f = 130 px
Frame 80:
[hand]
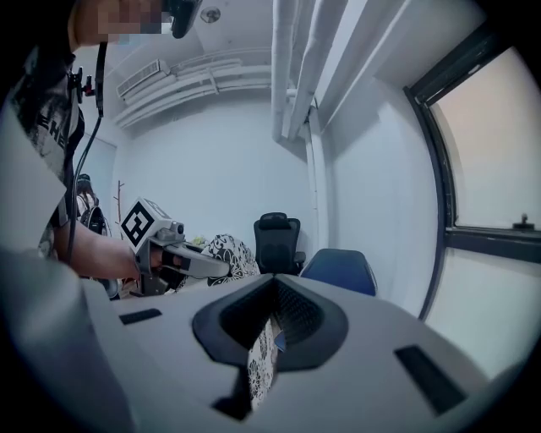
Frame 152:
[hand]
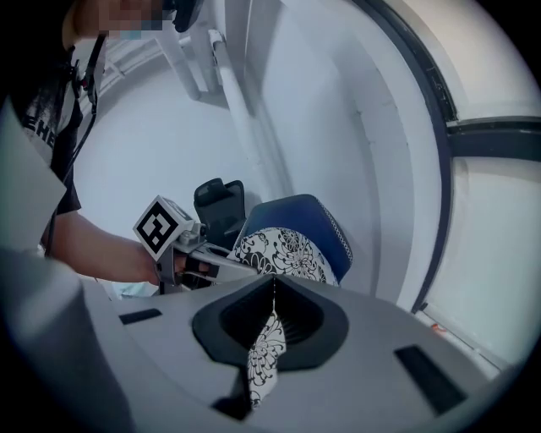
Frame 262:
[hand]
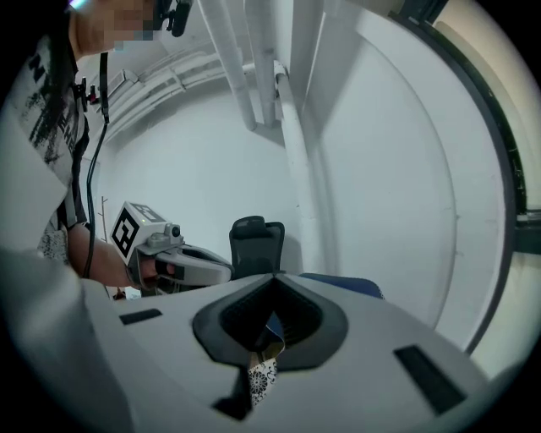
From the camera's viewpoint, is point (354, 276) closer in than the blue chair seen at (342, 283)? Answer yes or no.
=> no
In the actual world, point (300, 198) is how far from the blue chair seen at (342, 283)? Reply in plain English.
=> 17.6 inches or so.
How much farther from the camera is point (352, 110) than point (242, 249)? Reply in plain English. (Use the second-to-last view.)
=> Around 1.6 inches, I think.
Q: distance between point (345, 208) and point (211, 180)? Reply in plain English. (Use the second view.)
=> 39.6 inches or so.
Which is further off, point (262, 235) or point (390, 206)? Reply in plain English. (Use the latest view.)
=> It would be point (262, 235).
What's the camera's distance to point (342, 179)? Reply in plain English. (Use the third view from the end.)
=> 39.9 inches, roughly.
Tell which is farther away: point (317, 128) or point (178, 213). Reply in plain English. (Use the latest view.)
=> It's point (178, 213).
